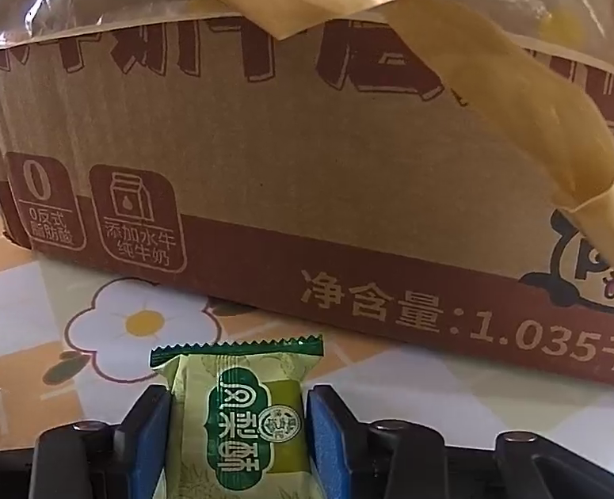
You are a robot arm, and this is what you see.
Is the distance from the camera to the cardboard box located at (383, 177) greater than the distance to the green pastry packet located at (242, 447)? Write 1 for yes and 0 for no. 1
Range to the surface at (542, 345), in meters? 0.170 meters
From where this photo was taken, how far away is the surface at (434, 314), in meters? 0.177 meters
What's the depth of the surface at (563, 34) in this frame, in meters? 0.115 meters
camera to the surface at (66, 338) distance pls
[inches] 7.7 inches
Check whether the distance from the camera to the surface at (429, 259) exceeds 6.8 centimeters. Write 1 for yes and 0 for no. 1
